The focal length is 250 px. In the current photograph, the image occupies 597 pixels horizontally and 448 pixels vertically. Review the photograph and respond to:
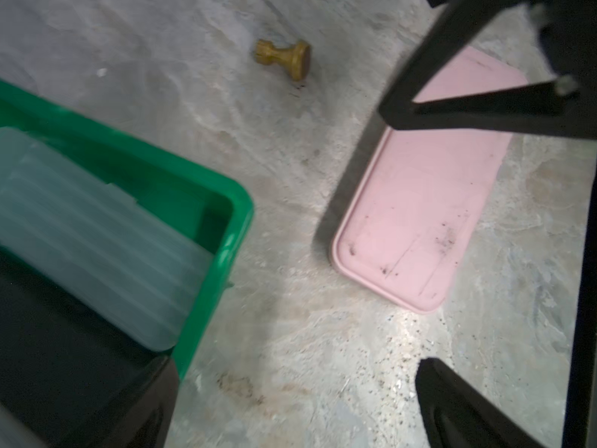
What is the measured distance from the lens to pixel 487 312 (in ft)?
0.66

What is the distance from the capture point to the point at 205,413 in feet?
0.65

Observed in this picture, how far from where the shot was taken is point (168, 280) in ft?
0.66

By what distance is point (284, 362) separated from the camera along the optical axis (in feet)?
0.67

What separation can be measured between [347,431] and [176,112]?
0.29m

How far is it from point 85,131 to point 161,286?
118 millimetres

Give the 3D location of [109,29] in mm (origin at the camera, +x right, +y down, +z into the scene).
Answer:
(-181, -175, 242)

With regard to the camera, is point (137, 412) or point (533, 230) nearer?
point (137, 412)

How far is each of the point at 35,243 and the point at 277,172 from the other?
0.21 metres

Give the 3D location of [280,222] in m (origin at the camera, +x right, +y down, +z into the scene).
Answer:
(-0.016, -0.001, 0.216)

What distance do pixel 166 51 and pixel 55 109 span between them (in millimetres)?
106

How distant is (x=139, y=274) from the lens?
203 millimetres

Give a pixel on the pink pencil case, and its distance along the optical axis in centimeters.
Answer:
(420,201), 18.6 centimeters

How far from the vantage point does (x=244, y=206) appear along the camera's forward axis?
0.528 ft

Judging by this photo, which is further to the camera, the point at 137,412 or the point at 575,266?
the point at 575,266

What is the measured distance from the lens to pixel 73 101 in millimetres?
234

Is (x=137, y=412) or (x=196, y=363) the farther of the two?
(x=196, y=363)

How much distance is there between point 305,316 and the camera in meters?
0.21

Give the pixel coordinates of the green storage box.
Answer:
[221, 216]
